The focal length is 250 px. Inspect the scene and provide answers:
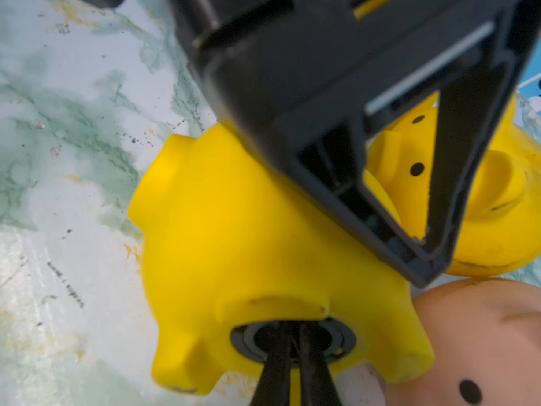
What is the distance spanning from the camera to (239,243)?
0.07 meters

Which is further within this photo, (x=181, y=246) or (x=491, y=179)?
(x=491, y=179)

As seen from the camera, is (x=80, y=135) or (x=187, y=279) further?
(x=80, y=135)

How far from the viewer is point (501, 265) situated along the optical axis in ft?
0.43

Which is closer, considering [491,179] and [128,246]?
[491,179]

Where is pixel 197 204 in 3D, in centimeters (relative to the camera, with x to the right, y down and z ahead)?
(-2.1, 0.0, 7.3)

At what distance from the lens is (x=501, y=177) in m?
0.10

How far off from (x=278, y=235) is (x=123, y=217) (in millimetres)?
123

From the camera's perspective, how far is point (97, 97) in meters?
0.17

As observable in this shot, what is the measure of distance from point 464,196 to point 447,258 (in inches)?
0.90

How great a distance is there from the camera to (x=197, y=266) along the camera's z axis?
71 mm

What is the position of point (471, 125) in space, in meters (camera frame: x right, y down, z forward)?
(0.050, -0.018, 0.058)

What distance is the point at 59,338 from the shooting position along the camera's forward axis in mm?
126

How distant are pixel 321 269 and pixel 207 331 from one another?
0.04m

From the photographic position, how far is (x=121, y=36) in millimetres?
192

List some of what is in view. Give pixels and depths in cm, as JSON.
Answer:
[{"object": "black belly plug", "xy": [340, 343], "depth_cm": 8.6}]

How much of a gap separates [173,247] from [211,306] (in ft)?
0.06

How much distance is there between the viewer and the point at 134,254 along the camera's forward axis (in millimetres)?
146
